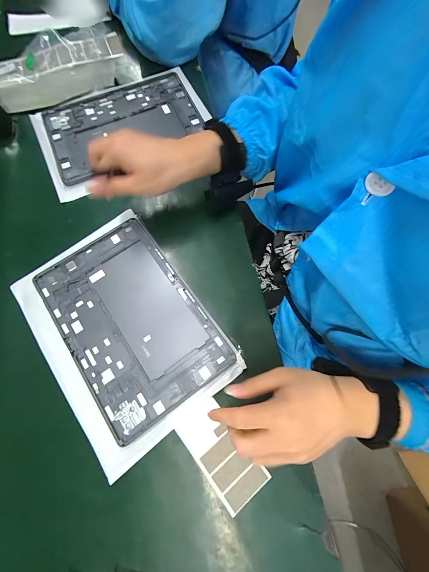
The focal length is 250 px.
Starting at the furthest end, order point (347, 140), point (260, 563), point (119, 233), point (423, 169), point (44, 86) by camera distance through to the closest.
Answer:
point (44, 86), point (119, 233), point (260, 563), point (347, 140), point (423, 169)

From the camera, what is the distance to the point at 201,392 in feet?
0.994

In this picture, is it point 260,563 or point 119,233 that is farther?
point 119,233

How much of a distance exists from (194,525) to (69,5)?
39.19 inches

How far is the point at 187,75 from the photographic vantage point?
490 mm

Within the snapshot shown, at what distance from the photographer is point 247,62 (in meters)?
0.652

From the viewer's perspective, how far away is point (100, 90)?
0.462 metres

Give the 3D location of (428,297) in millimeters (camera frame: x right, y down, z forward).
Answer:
(155, 8, 181)

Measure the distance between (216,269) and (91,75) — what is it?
0.418m

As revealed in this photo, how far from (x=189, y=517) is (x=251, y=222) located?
0.463 metres

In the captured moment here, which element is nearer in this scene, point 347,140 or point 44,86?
point 347,140

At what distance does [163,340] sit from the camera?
32.7 cm

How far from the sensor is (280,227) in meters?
0.369

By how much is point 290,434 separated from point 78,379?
0.251 metres

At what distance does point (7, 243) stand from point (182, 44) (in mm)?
462

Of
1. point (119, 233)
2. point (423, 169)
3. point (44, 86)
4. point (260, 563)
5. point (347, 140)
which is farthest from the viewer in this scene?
point (44, 86)

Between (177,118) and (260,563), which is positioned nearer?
(260,563)

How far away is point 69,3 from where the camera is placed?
1.877 feet

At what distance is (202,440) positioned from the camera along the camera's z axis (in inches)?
11.50

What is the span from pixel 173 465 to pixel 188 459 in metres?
0.018

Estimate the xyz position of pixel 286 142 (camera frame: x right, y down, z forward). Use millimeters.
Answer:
(81, -162, 283)

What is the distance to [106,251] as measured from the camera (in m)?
0.370

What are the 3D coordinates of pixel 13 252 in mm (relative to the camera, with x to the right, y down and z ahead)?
(-302, -51, 379)
